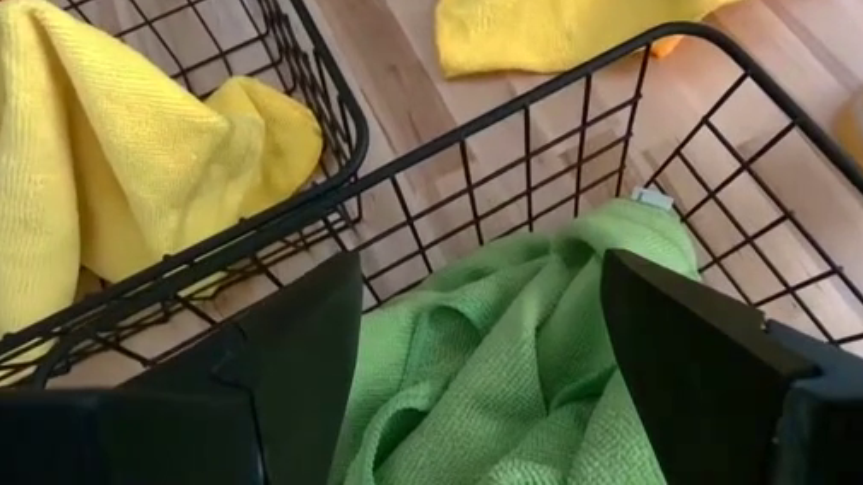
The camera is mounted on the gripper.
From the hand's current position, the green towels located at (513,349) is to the right.
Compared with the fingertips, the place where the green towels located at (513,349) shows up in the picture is lower.
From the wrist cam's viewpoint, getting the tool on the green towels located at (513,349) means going down.
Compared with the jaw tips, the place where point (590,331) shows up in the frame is lower.
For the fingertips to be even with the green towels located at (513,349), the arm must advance 7.0 cm.
